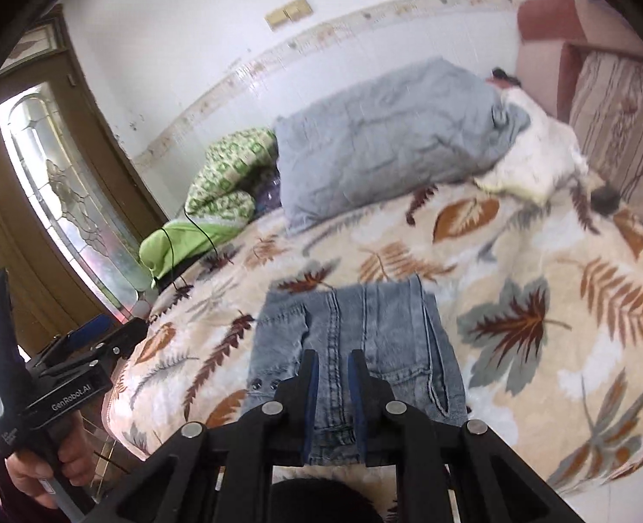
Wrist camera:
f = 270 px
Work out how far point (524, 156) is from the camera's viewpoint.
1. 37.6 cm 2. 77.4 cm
1. 37.6 cm
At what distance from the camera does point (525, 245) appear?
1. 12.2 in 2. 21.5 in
1. 12.2 in
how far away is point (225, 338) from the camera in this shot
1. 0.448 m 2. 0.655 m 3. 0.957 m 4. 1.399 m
1. 0.448 m
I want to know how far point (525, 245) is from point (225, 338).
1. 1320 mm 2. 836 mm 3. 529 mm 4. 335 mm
3. 529 mm
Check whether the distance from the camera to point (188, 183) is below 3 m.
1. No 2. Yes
2. Yes
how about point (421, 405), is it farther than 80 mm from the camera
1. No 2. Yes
2. Yes
